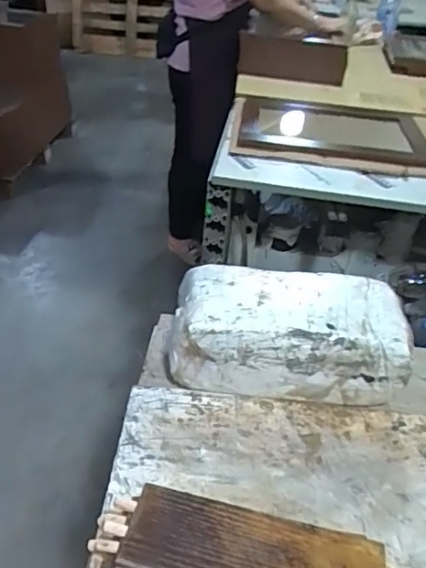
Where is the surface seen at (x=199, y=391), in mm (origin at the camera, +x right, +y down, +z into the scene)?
(-15, 116, 579)

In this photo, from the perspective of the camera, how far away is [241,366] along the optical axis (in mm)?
551

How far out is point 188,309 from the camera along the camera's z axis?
554mm

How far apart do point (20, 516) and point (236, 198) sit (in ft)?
3.313

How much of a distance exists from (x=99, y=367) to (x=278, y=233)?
814 millimetres

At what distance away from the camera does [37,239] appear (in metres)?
2.748

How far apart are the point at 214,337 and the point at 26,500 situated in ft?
3.871

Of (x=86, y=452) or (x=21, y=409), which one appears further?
(x=21, y=409)

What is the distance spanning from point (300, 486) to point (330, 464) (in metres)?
0.042

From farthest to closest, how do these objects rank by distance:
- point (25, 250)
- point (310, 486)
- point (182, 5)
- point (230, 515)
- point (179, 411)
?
point (25, 250) > point (182, 5) > point (179, 411) > point (310, 486) > point (230, 515)

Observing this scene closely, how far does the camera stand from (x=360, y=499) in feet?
1.610

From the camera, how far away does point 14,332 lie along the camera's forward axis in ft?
6.981

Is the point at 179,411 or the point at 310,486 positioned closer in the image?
the point at 310,486

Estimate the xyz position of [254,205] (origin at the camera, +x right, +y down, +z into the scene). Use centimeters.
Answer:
(11.7, -22.3, 152.7)

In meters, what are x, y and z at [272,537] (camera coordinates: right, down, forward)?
(0.043, 0.184, 0.389)

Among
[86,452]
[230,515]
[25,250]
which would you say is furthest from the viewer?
[25,250]

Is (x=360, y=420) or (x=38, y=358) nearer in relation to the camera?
(x=360, y=420)

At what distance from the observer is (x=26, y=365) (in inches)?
76.93

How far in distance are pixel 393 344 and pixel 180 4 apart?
1.554m

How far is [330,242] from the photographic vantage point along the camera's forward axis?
1.505m

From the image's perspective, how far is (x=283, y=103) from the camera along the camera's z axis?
150.4 centimetres

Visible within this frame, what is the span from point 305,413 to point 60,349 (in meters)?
1.595

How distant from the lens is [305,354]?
538 mm
